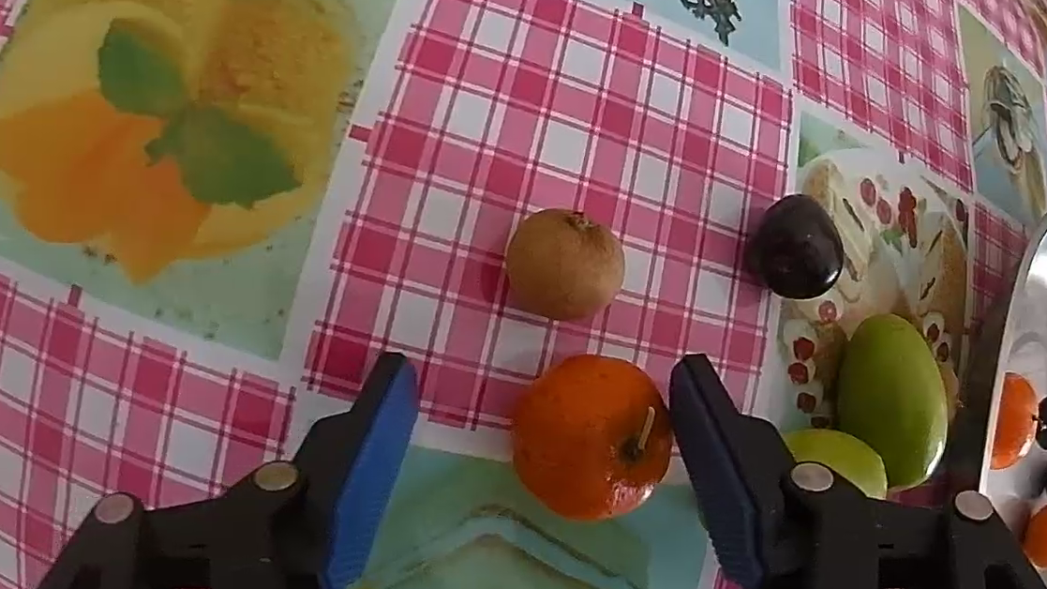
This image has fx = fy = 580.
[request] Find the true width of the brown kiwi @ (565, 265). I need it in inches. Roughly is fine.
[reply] approx. 1 in
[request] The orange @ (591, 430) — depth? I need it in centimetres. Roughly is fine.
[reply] approx. 11 cm
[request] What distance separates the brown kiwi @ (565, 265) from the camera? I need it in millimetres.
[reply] approx. 123 mm
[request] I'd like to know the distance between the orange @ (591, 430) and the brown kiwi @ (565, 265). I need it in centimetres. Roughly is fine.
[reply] approx. 4 cm
